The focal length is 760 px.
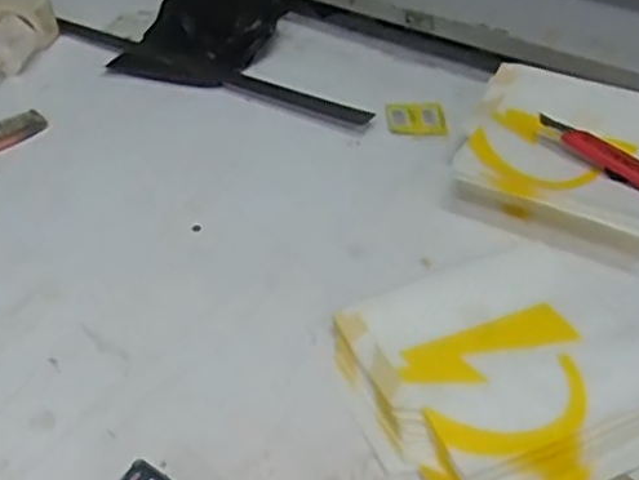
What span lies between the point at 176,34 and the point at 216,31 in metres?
0.053

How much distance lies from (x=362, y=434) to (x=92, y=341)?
8.99 inches

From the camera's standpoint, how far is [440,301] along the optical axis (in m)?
0.601

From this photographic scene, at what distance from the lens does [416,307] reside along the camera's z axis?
597 mm

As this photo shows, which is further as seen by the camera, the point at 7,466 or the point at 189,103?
the point at 189,103

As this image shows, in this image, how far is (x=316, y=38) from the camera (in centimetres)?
93.5

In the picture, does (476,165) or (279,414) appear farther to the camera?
(476,165)

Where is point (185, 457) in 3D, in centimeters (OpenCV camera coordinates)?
(-9.1, 14.7, 51.6)

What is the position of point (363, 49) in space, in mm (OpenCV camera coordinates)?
(52, -226, 908)

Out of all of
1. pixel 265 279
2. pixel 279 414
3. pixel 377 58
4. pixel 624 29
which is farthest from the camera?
pixel 377 58

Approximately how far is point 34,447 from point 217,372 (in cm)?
13.5

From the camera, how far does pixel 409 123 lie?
0.777 m

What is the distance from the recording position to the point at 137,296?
632 mm

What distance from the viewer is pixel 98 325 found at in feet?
2.003

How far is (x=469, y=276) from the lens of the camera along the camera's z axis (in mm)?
621

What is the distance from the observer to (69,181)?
750mm

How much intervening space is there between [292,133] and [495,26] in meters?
0.255

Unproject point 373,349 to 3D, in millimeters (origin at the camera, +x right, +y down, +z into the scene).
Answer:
(40, 80, 555)

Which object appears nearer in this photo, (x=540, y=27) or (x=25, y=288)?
(x=25, y=288)

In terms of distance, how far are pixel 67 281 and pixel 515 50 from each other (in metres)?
0.499

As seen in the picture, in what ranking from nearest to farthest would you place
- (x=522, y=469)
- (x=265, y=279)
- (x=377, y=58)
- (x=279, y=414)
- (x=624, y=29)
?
(x=522, y=469) → (x=279, y=414) → (x=265, y=279) → (x=624, y=29) → (x=377, y=58)

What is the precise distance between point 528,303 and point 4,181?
1.673ft

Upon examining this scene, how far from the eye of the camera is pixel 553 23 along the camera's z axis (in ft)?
2.580
